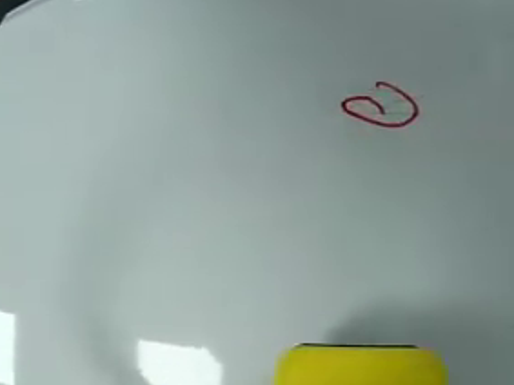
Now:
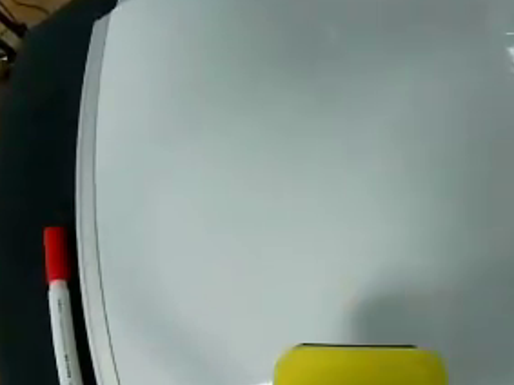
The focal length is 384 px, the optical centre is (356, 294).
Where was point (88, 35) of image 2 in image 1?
out of view
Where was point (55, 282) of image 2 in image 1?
out of view
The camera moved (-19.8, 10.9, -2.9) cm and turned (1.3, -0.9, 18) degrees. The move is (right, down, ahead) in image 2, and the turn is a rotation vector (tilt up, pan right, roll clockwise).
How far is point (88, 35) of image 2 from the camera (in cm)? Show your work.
Match in image 1: out of view, so can't triangulate
Depth ≈ 20.8 cm
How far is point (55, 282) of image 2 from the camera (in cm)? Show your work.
Match in image 1: out of view, so can't triangulate
Depth ≈ 18.5 cm
